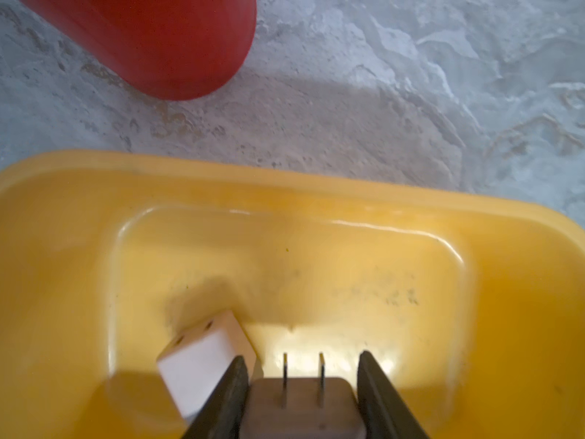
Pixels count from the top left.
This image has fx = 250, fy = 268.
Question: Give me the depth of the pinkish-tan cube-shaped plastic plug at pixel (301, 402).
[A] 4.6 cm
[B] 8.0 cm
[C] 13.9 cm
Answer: B

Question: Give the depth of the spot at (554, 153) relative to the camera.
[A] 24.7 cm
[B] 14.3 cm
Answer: B

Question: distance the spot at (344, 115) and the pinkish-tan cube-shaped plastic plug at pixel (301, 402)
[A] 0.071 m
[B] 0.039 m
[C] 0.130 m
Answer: C

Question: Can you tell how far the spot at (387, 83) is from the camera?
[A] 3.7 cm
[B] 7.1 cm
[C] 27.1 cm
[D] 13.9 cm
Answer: D

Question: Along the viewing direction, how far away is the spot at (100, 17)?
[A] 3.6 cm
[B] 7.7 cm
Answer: B

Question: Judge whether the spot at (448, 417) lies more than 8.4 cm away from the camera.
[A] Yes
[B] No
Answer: A

